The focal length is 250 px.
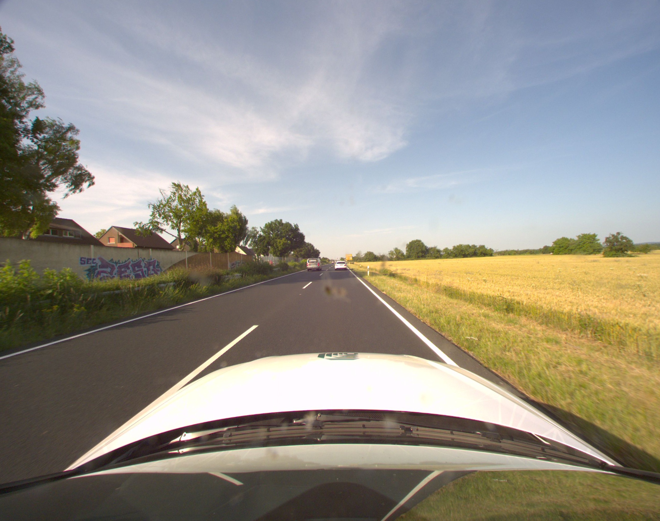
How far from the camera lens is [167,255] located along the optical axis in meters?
28.2

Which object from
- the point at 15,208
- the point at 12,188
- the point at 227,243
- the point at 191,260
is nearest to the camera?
the point at 12,188

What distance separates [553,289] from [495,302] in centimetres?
480

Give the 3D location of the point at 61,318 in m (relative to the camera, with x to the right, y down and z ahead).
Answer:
(-6.35, 1.37, 5.74)

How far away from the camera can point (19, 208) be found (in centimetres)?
1909

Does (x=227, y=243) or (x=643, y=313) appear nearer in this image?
(x=643, y=313)

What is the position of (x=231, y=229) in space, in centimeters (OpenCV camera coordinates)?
(-2053, -575, 4915)

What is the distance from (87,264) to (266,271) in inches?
527

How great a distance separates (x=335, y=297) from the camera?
10.5m

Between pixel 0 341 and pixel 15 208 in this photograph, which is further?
pixel 15 208

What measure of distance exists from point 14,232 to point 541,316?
3322 cm

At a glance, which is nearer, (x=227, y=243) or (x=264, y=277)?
(x=264, y=277)

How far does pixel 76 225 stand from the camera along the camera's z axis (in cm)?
4179

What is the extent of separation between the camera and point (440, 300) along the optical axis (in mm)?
9309

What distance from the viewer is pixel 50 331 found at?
5.51 m

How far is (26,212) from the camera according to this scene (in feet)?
55.9

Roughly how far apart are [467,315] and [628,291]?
32.9 feet

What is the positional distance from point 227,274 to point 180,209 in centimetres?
2853

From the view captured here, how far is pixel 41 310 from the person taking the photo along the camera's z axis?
18.8ft

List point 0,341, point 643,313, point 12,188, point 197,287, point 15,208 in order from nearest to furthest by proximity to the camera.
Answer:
point 0,341 → point 643,313 → point 197,287 → point 12,188 → point 15,208

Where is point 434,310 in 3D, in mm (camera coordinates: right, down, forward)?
(2882, 1475, 7114)

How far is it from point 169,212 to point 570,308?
44280mm

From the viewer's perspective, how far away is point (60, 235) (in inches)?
1445
